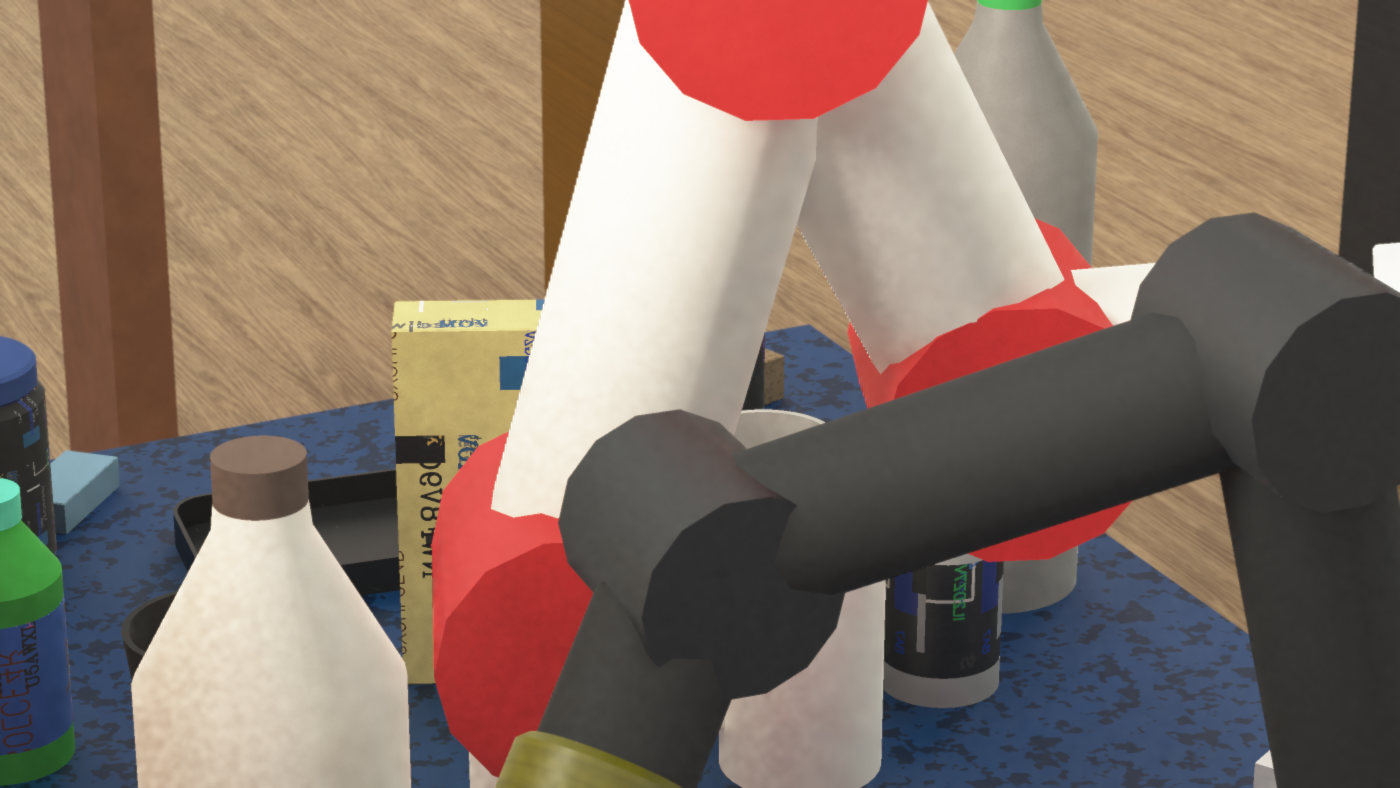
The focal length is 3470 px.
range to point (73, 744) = 1.55 m
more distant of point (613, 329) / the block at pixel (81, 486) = the block at pixel (81, 486)
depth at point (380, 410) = 1.92 m
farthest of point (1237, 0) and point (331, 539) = point (1237, 0)
